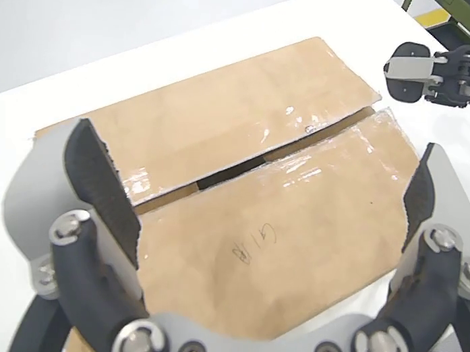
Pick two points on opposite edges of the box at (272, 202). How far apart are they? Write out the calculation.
Physical span ≈ 24.5 cm
Opposite edges: (228, 65), (310, 317)
Apparent span = sqrt((310 - 228)^2 + (317 - 65)^2) = 265 px
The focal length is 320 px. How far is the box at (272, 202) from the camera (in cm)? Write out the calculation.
Depth = focal length * physical span / apparent span = 320 * 24.5 / 265 = 29.6 cm
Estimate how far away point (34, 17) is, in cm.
152.5
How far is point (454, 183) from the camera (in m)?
0.103
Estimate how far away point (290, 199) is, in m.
0.266
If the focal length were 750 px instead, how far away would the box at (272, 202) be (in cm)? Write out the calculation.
Depth = focal length * physical span / apparent span = 750 * 24.5 / 265 = 69.3 cm
